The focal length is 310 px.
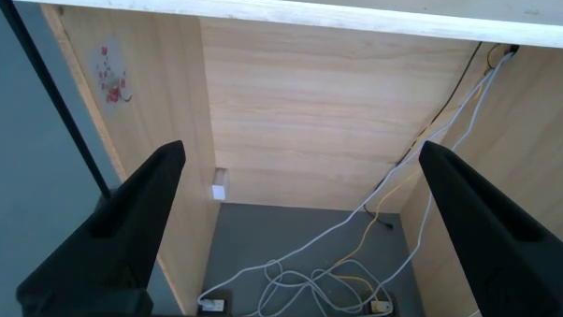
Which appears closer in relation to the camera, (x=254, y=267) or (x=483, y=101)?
(x=483, y=101)

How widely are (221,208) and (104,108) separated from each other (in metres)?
0.884

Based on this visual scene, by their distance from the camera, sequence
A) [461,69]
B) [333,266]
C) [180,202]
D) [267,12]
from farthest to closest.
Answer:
[333,266]
[461,69]
[180,202]
[267,12]

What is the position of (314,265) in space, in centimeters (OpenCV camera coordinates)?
(11.7, 37.6, 110.5)

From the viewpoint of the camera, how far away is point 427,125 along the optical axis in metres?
0.956

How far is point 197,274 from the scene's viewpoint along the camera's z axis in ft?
3.085

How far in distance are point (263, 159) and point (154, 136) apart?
1.833 ft

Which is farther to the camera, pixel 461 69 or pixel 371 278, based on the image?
pixel 371 278

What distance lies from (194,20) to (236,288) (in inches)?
31.94

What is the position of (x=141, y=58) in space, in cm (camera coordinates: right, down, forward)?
(-20.5, -14.7, 47.0)

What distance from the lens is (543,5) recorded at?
0.984ft

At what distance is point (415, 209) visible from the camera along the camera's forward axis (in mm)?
1135

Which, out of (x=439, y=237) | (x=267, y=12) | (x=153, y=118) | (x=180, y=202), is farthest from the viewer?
(x=439, y=237)

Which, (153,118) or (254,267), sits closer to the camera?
(153,118)

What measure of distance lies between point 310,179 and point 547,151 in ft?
2.175

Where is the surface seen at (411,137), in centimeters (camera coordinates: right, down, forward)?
(40.7, -6.3, 99.3)

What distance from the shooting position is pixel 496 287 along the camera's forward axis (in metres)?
0.086

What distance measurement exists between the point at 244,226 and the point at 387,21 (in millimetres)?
1018

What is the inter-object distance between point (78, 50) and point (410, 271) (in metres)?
1.152

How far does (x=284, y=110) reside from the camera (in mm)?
935

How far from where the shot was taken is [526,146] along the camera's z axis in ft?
2.306

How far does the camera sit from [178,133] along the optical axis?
66.2cm

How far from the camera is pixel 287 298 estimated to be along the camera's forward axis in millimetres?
1035
